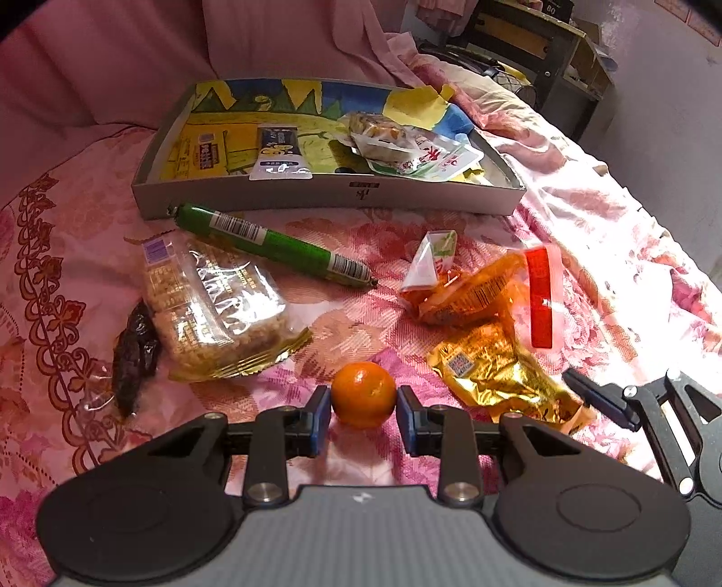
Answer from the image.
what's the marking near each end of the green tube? a barcode label
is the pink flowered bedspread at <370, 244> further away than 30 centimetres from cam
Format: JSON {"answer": false}
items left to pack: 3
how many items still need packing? There are 3 items left to pack.
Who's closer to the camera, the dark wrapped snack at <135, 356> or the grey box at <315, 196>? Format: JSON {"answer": "dark wrapped snack"}
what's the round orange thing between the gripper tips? a small citrus fruit
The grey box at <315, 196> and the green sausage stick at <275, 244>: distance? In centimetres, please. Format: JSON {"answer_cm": 6.8}
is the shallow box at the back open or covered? open
